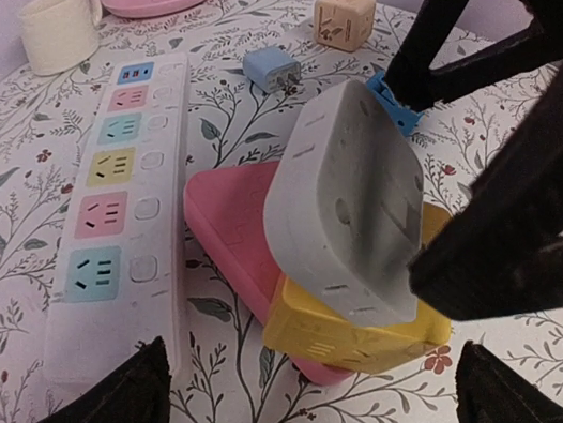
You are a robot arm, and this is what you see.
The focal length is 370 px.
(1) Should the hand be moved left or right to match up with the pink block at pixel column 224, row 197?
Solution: Left.
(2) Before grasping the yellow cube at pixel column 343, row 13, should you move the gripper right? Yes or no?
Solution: Yes.
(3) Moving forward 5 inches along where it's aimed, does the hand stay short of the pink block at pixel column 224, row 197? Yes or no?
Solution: No.
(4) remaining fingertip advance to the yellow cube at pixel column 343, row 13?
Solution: 35.0 centimeters.
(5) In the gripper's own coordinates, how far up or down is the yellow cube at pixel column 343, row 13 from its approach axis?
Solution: Up 9.7 centimeters.
